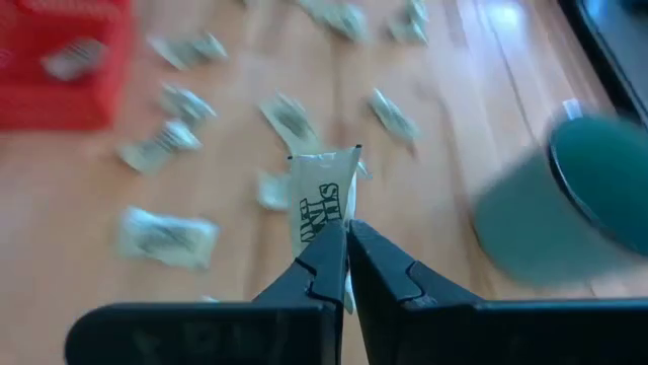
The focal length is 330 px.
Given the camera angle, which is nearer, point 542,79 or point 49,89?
point 49,89

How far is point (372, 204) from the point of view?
26.4cm

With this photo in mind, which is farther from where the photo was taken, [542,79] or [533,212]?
[542,79]

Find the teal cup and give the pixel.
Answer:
(577, 193)

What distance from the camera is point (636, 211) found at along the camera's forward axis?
22.7 cm

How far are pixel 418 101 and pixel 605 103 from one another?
0.259m

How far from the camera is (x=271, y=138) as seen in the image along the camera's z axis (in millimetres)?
277

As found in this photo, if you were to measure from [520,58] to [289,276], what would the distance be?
0.462 m

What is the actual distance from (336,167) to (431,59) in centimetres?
31.4

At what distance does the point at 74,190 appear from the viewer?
224 millimetres

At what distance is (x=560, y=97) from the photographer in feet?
1.267

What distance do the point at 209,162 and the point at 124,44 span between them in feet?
0.402

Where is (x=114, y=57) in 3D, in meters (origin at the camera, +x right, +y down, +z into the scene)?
(-0.151, -0.090, 0.239)

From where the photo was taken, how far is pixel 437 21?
0.414m

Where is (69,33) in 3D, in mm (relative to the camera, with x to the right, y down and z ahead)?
(-220, -128, 285)

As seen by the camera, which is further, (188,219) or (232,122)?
(232,122)

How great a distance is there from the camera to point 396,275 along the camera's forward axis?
6.9 centimetres

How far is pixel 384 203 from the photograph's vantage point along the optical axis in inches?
10.52
